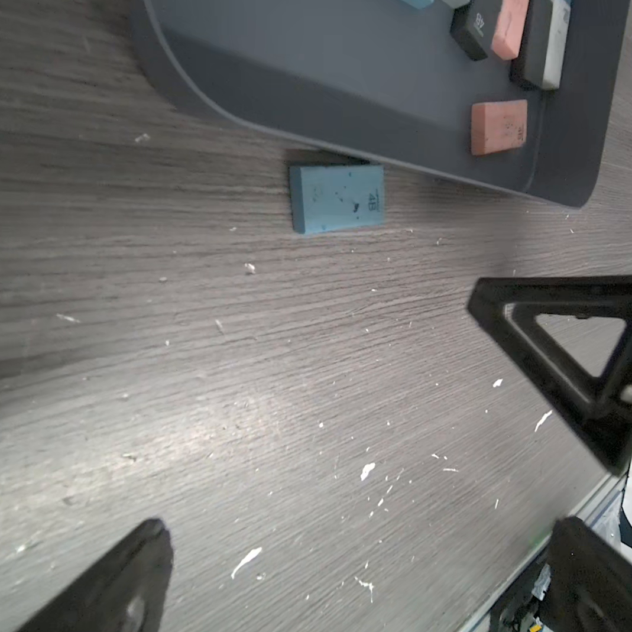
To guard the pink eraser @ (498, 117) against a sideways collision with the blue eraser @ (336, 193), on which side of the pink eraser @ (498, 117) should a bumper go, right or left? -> left
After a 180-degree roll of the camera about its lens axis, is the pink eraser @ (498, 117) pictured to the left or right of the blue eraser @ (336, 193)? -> left
